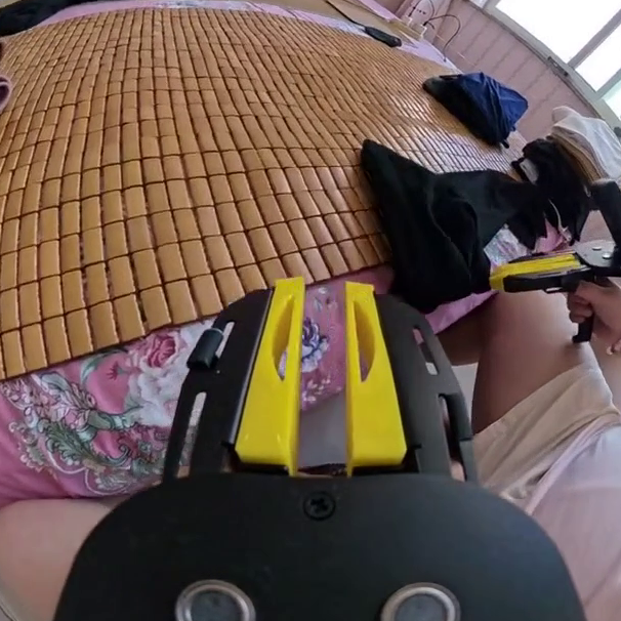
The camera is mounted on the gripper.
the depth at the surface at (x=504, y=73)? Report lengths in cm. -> The camera is 123.6 cm from the surface at (x=504, y=73).
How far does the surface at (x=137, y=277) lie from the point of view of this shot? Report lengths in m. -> I'd estimate 0.258 m.
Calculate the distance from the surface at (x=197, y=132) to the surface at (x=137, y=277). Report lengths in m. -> The distance is about 0.235 m.
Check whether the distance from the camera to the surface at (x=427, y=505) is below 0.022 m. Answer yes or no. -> no
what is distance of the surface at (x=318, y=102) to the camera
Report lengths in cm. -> It's about 48.2 cm away.
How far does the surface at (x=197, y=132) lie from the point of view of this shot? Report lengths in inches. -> The surface at (x=197, y=132) sits about 13.6 in away.
